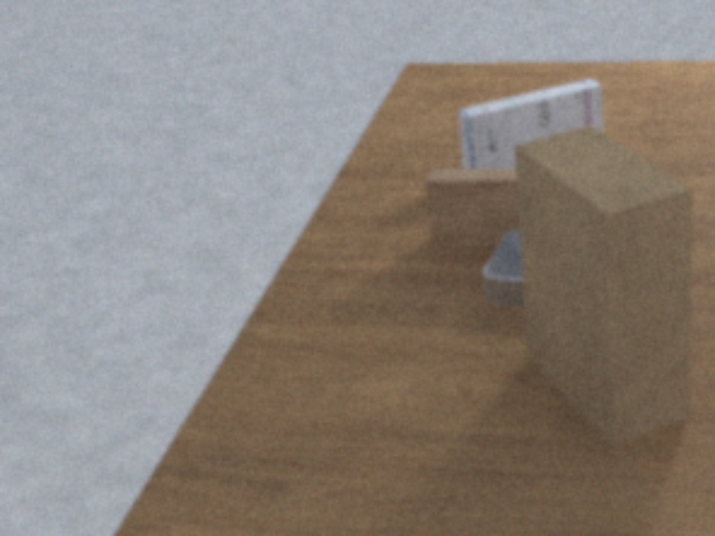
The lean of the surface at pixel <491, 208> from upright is 0°.
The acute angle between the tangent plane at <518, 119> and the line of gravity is 1°.
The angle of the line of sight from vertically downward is 60°.
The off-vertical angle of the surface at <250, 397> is 90°.
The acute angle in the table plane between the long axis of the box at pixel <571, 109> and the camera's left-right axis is 18°.
